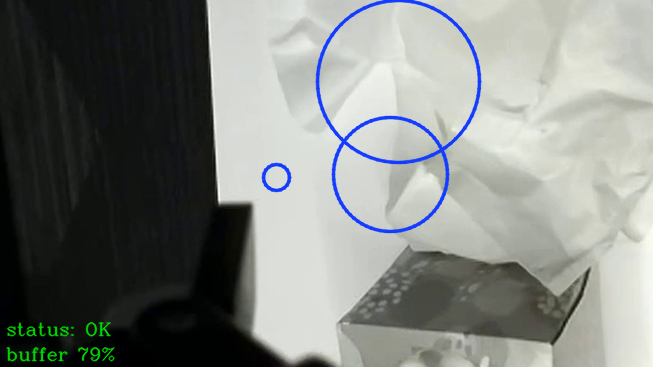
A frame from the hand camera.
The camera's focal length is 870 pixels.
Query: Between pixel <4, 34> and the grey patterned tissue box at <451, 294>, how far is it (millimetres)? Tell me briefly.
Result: I get 1362 mm.
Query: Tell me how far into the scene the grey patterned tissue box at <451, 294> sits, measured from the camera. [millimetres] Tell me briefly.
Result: About 464 mm from the camera.
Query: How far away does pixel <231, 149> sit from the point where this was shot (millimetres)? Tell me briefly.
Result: That's 599 mm.
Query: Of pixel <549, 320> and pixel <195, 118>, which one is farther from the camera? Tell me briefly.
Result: Pixel <195, 118>, I'd say.
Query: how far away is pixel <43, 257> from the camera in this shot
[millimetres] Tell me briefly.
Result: Close to 1736 mm.
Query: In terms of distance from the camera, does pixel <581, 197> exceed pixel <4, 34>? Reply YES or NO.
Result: NO
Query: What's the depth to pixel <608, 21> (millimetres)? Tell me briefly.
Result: Close to 464 mm.
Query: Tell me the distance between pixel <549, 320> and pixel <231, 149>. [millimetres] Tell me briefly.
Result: Around 260 mm, point to point.
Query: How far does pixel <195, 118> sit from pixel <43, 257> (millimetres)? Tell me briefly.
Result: Looks like 506 mm.
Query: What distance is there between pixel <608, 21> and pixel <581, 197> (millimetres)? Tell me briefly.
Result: It's about 97 mm.
